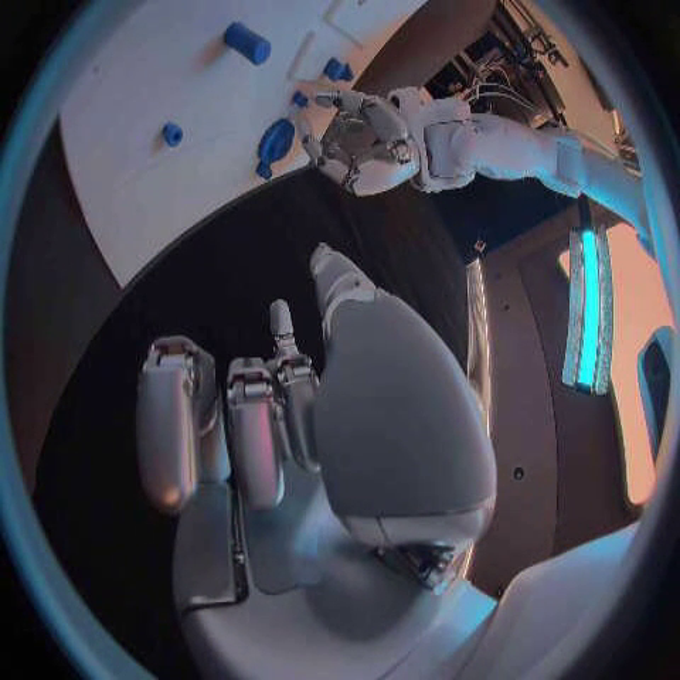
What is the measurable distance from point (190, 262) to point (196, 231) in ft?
0.13

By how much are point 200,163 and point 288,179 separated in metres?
0.23

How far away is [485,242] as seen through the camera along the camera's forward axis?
2.12 m

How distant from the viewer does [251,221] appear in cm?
27.8

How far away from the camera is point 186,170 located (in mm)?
127

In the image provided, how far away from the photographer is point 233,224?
257 mm

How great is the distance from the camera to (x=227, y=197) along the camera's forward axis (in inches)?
8.72

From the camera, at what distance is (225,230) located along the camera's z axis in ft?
0.81

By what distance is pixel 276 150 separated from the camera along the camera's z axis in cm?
21.1

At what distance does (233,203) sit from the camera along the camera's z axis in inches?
9.56

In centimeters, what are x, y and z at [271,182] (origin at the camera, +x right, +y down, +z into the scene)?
(-11.8, -23.5, 29.6)

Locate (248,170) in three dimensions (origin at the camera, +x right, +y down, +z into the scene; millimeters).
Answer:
(-125, -195, 216)

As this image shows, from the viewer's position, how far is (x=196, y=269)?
217mm

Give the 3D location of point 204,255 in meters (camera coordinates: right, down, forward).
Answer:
(-0.188, -0.097, 0.226)
